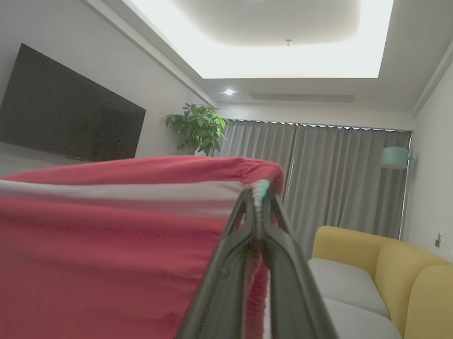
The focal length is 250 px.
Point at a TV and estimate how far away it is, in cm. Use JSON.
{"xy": [68, 110], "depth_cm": 207.1}
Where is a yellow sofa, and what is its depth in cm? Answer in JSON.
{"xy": [439, 298], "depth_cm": 86.5}
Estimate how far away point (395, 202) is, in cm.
321.9
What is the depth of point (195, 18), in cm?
247.2
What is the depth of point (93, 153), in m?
2.319
